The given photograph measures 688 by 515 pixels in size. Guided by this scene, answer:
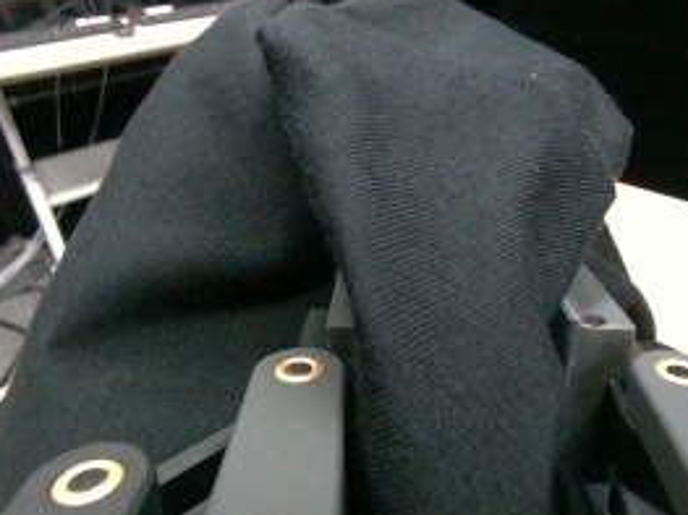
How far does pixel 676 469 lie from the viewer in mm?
56

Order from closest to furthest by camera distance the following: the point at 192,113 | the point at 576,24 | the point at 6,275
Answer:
1. the point at 192,113
2. the point at 576,24
3. the point at 6,275

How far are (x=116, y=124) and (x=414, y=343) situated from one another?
7.402 feet

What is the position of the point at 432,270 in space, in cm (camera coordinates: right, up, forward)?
(1.2, -0.2, 7.4)

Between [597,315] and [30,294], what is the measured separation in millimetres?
2191

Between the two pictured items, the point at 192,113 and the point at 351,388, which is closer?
the point at 351,388

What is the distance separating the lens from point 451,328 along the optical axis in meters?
0.072

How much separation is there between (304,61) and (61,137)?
7.152ft

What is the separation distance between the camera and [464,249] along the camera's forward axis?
7.5 cm

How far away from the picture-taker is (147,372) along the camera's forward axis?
0.332 feet

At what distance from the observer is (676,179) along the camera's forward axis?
1361 millimetres

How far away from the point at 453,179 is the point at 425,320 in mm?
21

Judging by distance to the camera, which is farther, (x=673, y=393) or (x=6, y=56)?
(x=6, y=56)

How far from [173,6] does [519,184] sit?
85.30 inches

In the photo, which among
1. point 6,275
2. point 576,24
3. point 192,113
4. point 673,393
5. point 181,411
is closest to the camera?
point 673,393

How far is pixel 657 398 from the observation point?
0.211 ft

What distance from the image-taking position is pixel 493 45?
0.124 metres

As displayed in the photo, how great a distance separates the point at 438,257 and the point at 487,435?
0.023m

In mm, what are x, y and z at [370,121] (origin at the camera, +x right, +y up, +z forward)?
(4, 19, 80)

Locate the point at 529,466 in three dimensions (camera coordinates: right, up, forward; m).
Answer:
(0.023, -0.026, 0.069)

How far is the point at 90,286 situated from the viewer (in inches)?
4.06

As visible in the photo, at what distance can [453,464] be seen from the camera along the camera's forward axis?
0.068 m

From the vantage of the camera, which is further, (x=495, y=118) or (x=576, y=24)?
(x=576, y=24)
